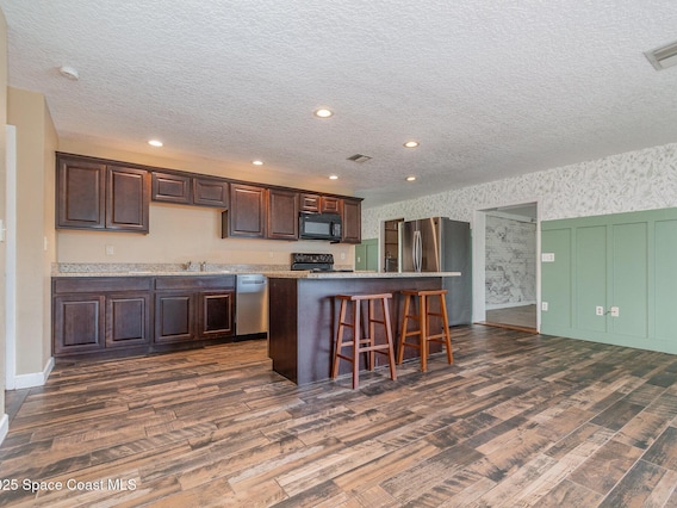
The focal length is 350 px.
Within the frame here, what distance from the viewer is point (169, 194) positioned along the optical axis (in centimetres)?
444

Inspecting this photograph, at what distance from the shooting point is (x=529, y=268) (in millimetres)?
8879

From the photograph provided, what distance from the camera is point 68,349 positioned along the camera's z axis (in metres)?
3.58

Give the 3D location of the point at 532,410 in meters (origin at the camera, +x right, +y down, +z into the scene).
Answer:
(1.29, 1.04, 2.29)

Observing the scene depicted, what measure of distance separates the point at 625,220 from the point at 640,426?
3.02 metres

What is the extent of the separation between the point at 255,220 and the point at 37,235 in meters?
2.39

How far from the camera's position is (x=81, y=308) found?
3.65 metres

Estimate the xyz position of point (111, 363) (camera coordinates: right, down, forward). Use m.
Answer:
(-2.27, 1.09, 3.66)

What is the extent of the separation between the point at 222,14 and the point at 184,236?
335 cm

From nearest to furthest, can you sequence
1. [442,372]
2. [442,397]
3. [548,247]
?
1. [442,397]
2. [442,372]
3. [548,247]

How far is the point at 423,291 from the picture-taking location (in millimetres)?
3380

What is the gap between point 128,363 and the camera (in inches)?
144

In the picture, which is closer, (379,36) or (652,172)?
(379,36)

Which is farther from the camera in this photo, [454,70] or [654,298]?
[654,298]

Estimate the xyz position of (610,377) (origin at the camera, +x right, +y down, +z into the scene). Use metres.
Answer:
(2.37, 1.07, 2.95)

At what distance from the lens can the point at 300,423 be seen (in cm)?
217

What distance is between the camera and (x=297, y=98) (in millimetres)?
2934

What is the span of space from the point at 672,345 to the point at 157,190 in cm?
618

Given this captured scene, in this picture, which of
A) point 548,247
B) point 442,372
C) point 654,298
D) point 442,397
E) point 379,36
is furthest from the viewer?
point 548,247

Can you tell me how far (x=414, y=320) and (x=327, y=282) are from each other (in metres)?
1.19

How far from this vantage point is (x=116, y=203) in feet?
13.5

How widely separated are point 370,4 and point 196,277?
346cm

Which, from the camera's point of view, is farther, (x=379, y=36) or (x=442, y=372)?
(x=442, y=372)
